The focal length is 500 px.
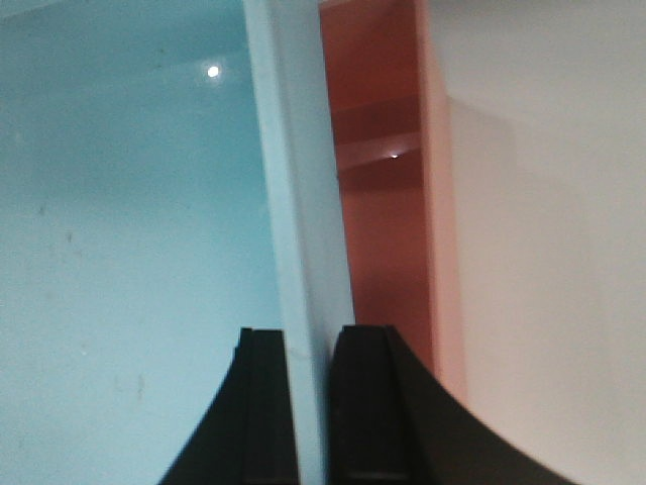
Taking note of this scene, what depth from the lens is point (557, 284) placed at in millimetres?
254

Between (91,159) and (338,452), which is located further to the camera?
(91,159)

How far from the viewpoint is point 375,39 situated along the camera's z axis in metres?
0.248

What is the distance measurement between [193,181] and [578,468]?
223 mm

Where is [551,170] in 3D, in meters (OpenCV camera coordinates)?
(0.120, -0.029, 0.261)

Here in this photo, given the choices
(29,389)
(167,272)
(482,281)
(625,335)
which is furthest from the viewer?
(482,281)

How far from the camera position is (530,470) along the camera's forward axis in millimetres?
64

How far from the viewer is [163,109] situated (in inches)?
7.86

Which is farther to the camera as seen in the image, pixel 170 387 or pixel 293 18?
pixel 170 387

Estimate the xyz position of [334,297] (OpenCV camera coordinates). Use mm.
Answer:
(4, 19, 131)

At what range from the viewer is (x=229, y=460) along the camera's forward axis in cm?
7.0

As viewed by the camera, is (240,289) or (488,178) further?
(488,178)

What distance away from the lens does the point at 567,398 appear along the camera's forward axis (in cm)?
24.6

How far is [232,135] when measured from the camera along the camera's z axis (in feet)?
0.670

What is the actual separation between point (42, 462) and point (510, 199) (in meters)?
0.251

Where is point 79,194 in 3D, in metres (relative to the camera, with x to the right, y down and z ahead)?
(-0.095, -0.012, 0.198)

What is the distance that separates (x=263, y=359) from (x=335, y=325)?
0.030 metres

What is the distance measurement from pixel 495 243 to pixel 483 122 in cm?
6.8

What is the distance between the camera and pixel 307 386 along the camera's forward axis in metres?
0.094

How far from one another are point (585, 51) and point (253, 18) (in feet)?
0.746

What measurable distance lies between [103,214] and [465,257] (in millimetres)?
183

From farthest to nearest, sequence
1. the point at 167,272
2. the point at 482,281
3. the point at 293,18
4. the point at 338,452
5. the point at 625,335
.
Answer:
the point at 482,281 > the point at 625,335 > the point at 167,272 > the point at 293,18 > the point at 338,452

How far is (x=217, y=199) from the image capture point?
0.647 ft
